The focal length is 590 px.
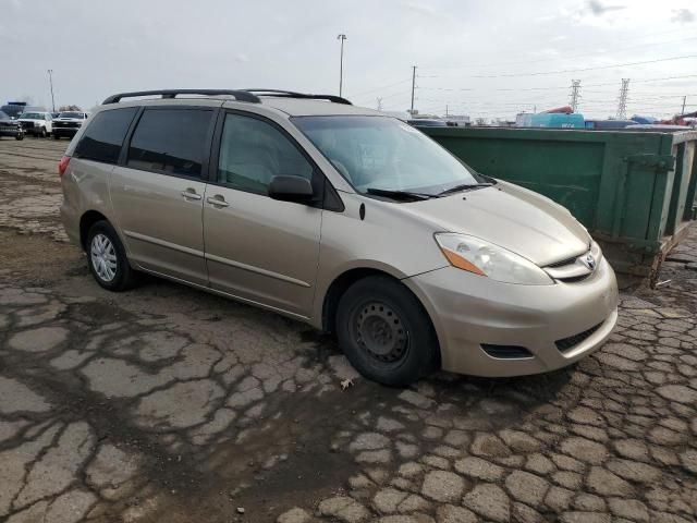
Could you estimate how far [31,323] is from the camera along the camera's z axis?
4398mm

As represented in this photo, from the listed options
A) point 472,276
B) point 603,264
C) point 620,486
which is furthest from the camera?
point 603,264

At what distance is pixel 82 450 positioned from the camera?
2.87m

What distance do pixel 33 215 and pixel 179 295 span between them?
16.0 ft

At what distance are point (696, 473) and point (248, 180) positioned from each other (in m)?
3.05

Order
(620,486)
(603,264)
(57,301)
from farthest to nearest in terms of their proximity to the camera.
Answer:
(57,301), (603,264), (620,486)

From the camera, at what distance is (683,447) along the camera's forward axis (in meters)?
2.95

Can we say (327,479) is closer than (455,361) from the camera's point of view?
Yes

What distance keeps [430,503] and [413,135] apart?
292cm

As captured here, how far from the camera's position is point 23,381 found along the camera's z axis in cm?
353

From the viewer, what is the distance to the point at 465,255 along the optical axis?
3.20 meters

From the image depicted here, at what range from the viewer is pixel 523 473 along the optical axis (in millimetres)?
2748

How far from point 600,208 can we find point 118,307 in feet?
13.9

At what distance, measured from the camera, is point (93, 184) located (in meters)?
5.05

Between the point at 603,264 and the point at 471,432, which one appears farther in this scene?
the point at 603,264

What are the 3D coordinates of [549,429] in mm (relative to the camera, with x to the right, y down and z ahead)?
(1058, 886, 3105)

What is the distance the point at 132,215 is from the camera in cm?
475

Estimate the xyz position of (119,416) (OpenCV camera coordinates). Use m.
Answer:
(-1.24, 0.84, 3.18)

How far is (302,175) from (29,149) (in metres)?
23.2

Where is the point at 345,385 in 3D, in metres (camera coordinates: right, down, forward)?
(-0.02, 0.74, 3.54)

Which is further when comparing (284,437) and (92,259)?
(92,259)

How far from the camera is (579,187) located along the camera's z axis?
17.7 feet

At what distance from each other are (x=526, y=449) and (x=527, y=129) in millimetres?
3671
